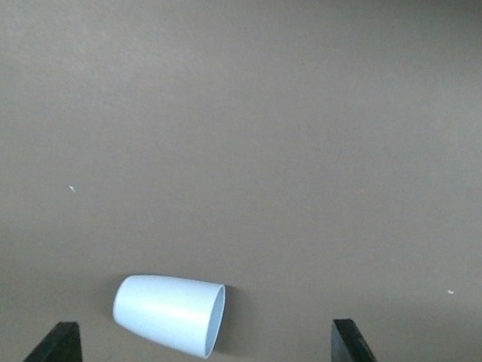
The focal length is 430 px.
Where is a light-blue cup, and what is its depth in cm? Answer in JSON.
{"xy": [171, 315], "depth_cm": 43.6}
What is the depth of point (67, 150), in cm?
50.6
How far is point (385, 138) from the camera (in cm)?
47.4
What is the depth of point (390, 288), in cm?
48.1
